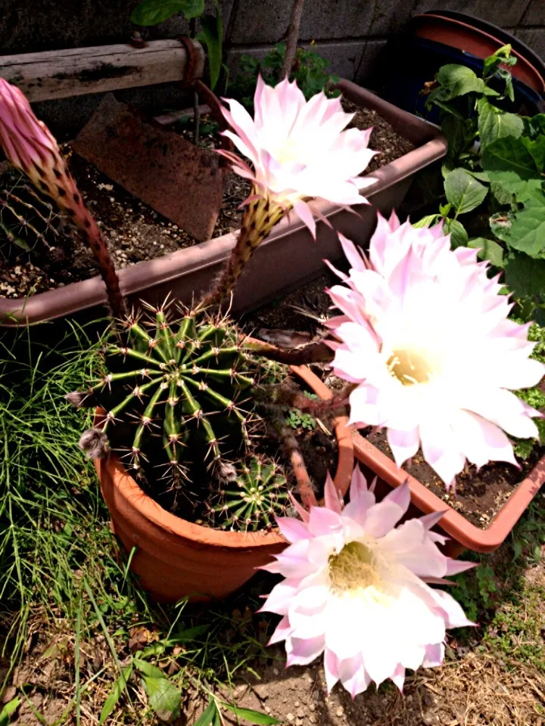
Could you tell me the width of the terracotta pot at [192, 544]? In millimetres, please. roughly 172 millimetres
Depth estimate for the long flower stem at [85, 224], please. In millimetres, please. That's 612 millimetres.
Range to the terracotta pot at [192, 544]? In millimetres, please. About 648 millimetres from the camera.
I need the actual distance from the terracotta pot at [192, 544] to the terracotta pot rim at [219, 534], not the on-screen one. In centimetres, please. Straight line: 2.0 centimetres.
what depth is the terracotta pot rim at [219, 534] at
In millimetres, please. Its depth is about 650 millimetres.
